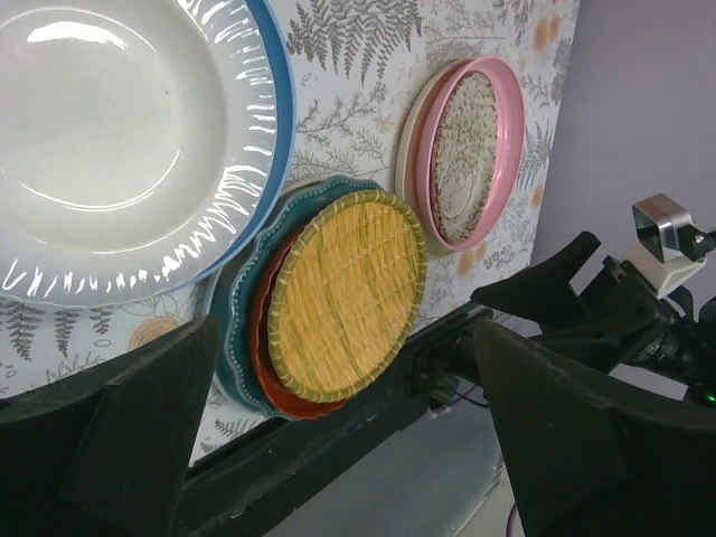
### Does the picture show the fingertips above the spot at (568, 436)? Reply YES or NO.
YES

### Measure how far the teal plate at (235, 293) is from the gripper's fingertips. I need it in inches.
Approx. 6 in

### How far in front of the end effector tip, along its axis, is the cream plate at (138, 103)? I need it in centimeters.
Approx. 14 cm

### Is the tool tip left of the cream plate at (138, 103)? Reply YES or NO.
NO

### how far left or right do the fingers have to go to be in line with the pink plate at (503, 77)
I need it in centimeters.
Right by 16 cm

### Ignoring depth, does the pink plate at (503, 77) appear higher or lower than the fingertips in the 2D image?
Higher

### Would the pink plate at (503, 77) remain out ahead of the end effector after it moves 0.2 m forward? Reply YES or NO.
YES

